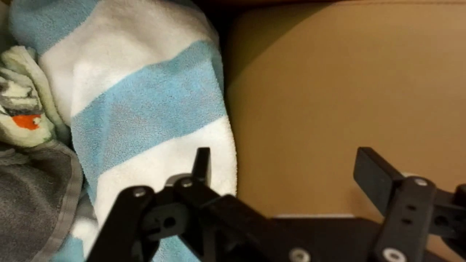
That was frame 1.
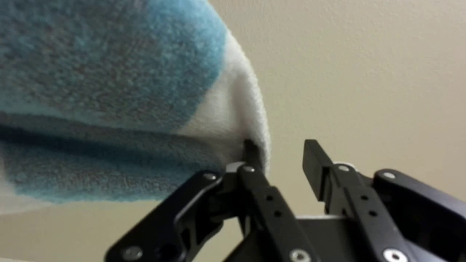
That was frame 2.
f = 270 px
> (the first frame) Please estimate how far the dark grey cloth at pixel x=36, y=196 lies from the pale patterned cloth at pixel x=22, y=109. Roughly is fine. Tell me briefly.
They're about 5 in apart.
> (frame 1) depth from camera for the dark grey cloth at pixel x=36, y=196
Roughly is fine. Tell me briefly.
Depth: 13 in.
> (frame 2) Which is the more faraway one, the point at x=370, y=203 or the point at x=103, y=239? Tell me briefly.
It's the point at x=103, y=239.
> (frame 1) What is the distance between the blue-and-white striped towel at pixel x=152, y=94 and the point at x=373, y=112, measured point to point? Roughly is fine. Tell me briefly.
My estimate is 10 in.
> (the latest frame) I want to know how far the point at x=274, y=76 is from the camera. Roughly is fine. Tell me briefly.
Close to 24 in.
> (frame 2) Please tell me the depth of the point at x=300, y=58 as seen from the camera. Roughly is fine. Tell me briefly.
About 24 in from the camera.
